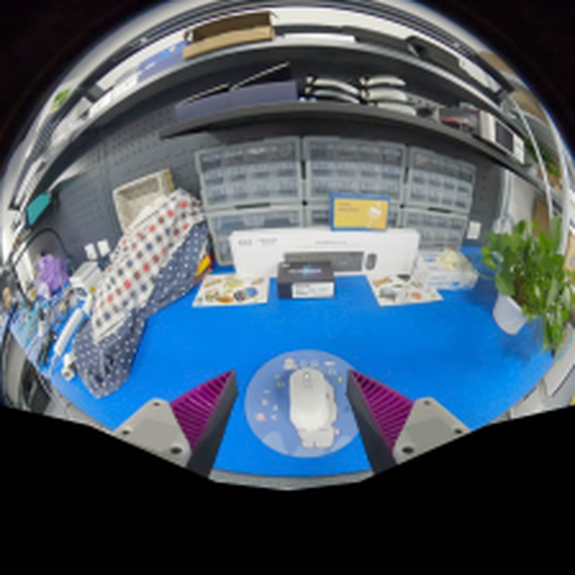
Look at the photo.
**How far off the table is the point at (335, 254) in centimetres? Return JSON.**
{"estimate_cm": 7.3}

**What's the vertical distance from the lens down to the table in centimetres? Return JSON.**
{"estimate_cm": 37.6}

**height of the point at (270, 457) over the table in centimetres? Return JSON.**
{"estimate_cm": 0.0}

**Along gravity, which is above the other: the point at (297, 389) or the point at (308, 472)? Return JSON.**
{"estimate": "point at (297, 389)"}

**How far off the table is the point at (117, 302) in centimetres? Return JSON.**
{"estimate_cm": 8.9}

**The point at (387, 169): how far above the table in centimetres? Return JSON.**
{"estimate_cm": 30.3}

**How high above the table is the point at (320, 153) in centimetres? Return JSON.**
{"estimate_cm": 33.6}

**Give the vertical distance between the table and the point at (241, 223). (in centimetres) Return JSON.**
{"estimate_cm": 15.1}

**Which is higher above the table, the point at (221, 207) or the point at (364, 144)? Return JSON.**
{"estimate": "point at (364, 144)"}

